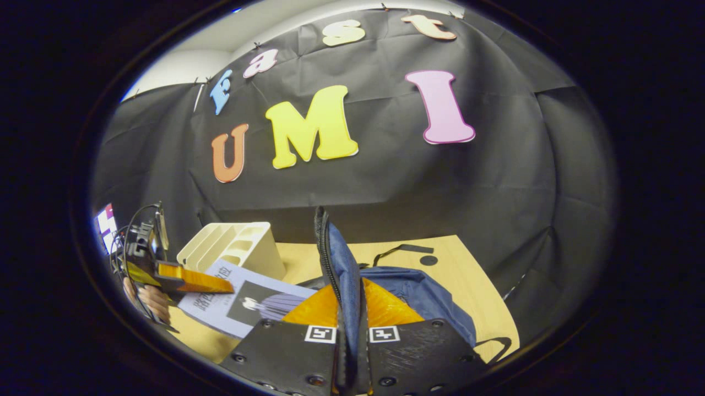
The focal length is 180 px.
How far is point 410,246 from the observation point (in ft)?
1.932

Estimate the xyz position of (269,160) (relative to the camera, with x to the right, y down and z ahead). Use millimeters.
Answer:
(-320, -247, 645)

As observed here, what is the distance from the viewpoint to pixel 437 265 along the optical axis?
0.460 metres

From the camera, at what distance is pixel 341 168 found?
1.879 ft

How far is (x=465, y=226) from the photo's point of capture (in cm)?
54.7

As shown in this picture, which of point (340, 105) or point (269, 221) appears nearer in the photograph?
point (340, 105)

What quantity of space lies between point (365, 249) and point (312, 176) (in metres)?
0.345

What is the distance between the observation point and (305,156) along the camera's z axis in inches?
23.56

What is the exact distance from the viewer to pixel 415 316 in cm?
8.1

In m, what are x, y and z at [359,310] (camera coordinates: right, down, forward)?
(0.007, 0.065, 0.095)

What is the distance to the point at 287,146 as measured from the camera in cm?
60.7

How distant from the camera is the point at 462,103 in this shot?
0.354m

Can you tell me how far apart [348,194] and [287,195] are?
0.801ft

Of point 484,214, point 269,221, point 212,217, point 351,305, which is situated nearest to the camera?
point 351,305

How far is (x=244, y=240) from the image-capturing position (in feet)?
1.380

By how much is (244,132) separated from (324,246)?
822mm

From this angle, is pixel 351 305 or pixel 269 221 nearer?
pixel 351 305

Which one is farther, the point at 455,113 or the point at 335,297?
the point at 455,113

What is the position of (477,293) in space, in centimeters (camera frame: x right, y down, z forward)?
(30.6, 21.2, 30.9)

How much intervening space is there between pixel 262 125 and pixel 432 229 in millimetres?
817

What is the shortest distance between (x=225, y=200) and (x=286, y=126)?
530mm

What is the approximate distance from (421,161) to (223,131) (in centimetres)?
94.1

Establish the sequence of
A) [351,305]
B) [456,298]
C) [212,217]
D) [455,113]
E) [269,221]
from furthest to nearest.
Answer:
[212,217] > [269,221] > [455,113] > [456,298] > [351,305]
